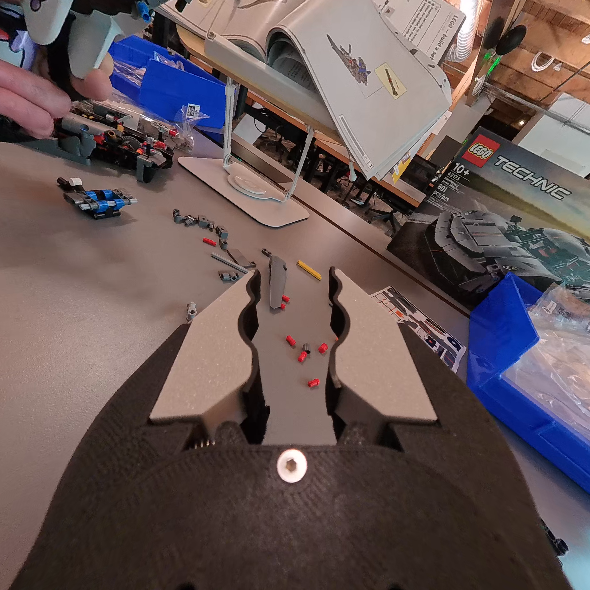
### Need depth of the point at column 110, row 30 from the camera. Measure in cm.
Approximately 18.4 cm.

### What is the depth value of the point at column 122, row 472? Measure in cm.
5.2 cm or so.

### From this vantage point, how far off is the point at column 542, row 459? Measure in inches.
It's 10.8 in away.

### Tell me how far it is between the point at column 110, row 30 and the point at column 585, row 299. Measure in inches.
That's roughly 27.4 in.

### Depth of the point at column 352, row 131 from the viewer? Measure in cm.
It's 33.2 cm away.

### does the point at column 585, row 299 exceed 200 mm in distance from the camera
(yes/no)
yes

